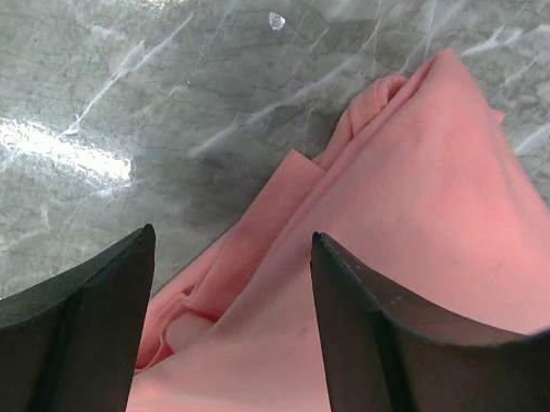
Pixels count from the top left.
Operator: How much more must the gripper move forward for its fingers to be level with the salmon-pink cloth at <417, 185>? No need to be exact. Tell me briefly.
Robot: Something like 28 mm.
Operator: How far do I need to slide sideways to line up with the salmon-pink cloth at <417, 185>? No need to be exact. Tell me briefly.
Robot: Looks like 72 mm to the right.
